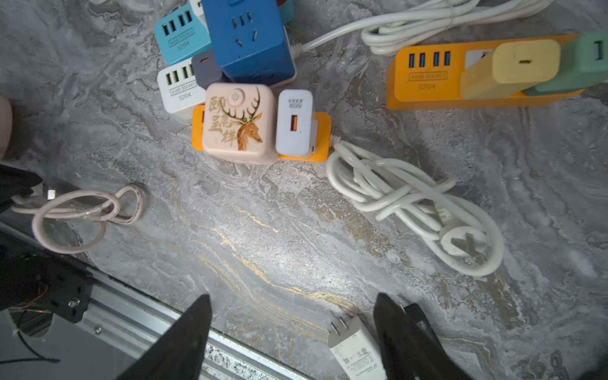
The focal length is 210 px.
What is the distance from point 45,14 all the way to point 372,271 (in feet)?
1.79

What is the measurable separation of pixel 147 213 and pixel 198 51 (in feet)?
0.68

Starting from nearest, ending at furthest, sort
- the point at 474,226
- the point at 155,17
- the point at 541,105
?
the point at 474,226
the point at 541,105
the point at 155,17

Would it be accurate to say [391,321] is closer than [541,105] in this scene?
Yes

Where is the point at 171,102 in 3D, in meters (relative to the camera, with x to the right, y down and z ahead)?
(-0.146, -0.092, 0.249)

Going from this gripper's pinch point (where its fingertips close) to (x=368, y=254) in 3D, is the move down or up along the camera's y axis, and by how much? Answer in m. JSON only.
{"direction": "down", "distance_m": 0.025}

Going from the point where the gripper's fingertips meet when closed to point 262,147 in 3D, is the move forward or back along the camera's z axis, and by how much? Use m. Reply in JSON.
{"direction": "forward", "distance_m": 0.078}

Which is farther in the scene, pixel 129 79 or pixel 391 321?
pixel 129 79

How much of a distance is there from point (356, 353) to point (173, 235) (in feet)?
0.87

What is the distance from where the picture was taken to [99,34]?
28.7cm

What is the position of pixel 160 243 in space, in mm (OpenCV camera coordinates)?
(-187, 73, 294)

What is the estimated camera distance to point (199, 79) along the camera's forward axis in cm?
20.7

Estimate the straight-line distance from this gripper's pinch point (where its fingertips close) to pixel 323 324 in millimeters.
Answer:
207

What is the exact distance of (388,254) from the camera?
0.827 ft

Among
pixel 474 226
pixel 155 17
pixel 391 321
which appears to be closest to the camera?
pixel 391 321

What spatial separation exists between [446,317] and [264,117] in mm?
288

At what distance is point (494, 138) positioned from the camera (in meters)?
0.23

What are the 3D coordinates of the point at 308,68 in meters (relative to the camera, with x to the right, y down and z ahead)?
(0.015, -0.132, 0.255)

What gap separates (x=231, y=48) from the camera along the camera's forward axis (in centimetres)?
17.3

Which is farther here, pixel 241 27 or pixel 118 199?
pixel 118 199

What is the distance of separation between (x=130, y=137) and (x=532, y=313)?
523 mm

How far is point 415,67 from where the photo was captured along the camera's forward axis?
20.8 cm

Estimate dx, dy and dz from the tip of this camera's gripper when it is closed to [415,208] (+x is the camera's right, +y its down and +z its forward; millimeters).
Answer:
(111, -32, 102)

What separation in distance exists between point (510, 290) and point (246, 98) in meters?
0.33

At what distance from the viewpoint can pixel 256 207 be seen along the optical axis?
27.2 centimetres

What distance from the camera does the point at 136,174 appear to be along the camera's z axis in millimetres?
291

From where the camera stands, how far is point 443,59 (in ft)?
0.67
